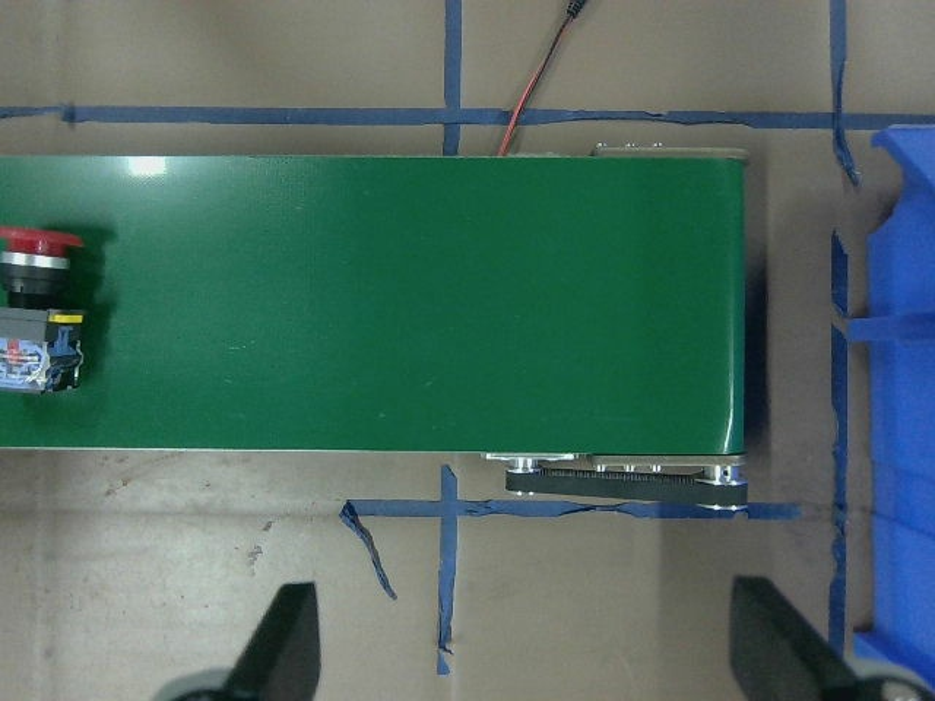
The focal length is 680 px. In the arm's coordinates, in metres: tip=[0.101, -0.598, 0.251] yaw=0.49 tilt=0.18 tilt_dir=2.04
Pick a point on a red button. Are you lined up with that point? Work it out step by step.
Red button: at (37, 313)
Where the gripper would land: (491, 472)
Gap right in the image: about -0.219 m
Gap up in the image: about 0.091 m
Image right, in the arm's axes = (cos(yaw), sin(yaw)) = (cos(0.49), sin(0.49)) = (0.882, 0.471)
Image up, in the arm's axes = (-sin(yaw), cos(yaw)) = (-0.471, 0.882)
Move = gap right * image right + gap up * image up = -0.219 * (0.882, 0.471) + 0.091 * (-0.471, 0.882) = (-0.236, -0.023) m
New position = tip + move = (0.101, -0.598) + (-0.236, -0.023) = (-0.135, -0.621) m
Length of the move = sqrt((-0.236)^2 + (-0.023)^2) = 0.237 m
Lined up (within 0.02 m)? 0.237 >= 0.02, so no
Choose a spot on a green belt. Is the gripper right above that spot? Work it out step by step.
Green belt: at (411, 292)
Where the gripper would land: (491, 472)
Gap right in the image: about -0.040 m
Gap up in the image: about 0.099 m
Image right, in the arm's axes = (cos(yaw), sin(yaw)) = (cos(0.49), sin(0.49)) = (0.882, 0.471)
Image up, in the arm's axes = (-sin(yaw), cos(yaw)) = (-0.471, 0.882)
Move = gap right * image right + gap up * image up = -0.040 * (0.882, 0.471) + 0.099 * (-0.471, 0.882) = (-0.082, 0.068) m
New position = tip + move = (0.101, -0.598) + (-0.082, 0.068) = (0.019, -0.530) m
Length of the move = sqrt((-0.082)^2 + 0.068^2) = 0.107 m
Lined up (within 0.02 m)? 0.107 >= 0.02, so no
